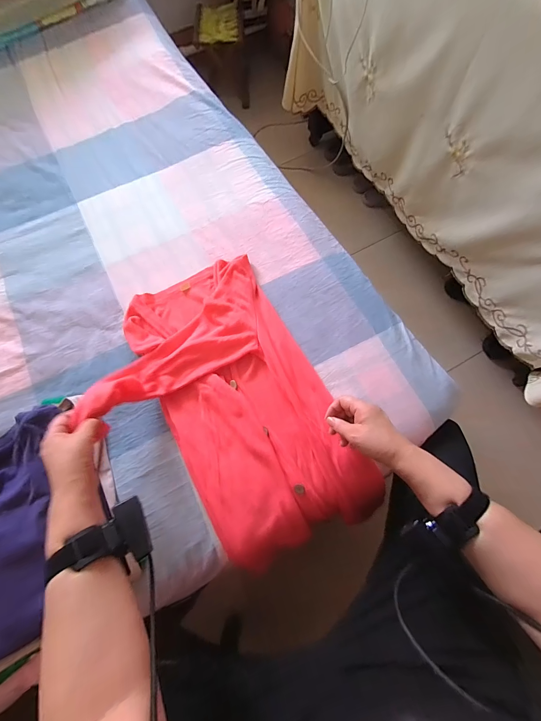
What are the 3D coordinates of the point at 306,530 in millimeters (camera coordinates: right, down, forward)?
(58, 270, 483)

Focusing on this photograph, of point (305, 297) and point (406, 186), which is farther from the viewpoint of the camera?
point (406, 186)

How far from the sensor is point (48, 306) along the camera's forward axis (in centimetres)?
63.2

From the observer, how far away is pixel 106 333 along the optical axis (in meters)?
0.611

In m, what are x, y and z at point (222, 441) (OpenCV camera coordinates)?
(-0.081, 0.138, 0.516)

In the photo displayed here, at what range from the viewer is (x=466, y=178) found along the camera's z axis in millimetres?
823

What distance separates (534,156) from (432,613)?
2.962 ft

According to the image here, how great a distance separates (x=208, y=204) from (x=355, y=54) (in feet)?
2.415

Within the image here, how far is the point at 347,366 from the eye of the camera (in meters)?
0.550

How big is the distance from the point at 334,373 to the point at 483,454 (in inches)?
46.91

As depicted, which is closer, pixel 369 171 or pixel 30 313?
pixel 30 313

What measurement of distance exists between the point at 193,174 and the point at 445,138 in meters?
0.677

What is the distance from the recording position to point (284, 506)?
484 mm

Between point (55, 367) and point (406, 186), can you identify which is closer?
point (55, 367)

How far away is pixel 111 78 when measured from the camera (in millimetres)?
839

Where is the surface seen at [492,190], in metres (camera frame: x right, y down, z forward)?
(0.570, -0.439, 0.782)

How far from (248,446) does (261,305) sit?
0.266m

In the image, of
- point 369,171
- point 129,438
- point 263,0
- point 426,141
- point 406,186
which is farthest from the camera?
point 263,0

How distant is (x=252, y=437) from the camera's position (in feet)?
1.689

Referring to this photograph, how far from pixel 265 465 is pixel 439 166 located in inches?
37.48

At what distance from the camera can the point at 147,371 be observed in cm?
53.9

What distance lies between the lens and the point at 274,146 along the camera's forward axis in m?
1.610

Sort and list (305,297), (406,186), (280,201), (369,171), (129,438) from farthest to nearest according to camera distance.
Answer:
(369,171) > (406,186) > (280,201) > (305,297) > (129,438)
